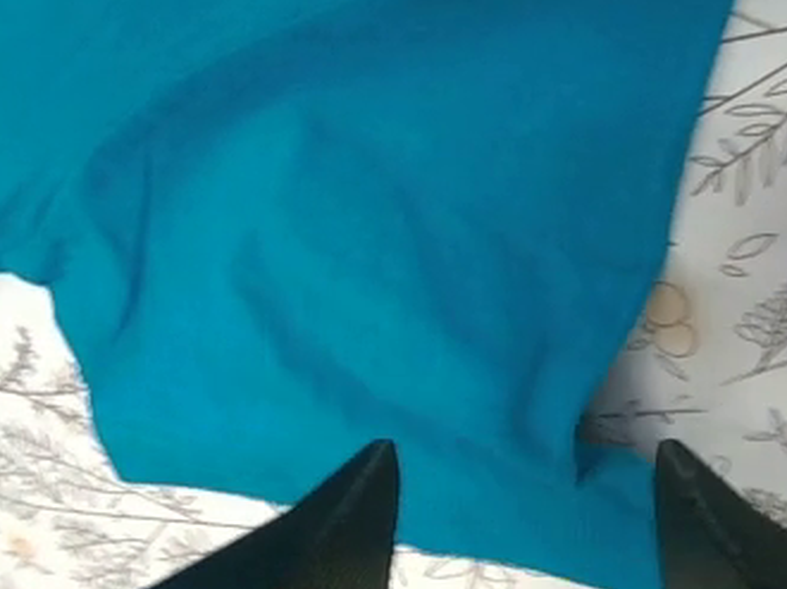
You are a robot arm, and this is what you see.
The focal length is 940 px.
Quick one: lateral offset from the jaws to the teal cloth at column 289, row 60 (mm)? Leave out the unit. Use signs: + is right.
-49
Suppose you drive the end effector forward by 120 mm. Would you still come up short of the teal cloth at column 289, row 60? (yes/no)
no
